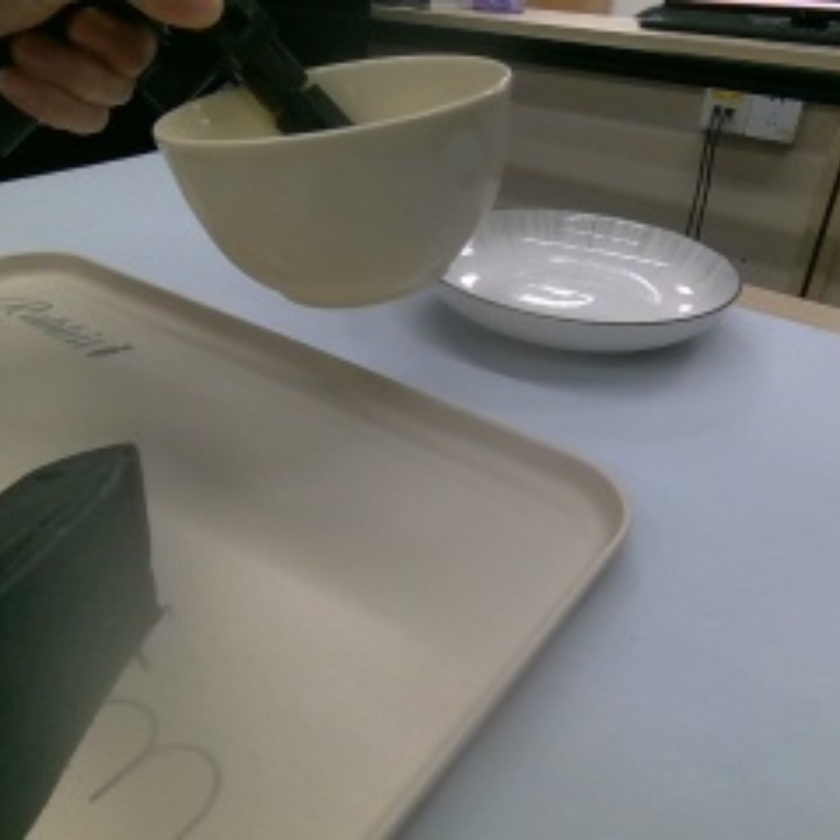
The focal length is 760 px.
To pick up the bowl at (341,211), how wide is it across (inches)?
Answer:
4 inches
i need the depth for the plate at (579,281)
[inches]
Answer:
18 inches
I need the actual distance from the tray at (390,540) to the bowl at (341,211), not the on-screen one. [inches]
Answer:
4 inches
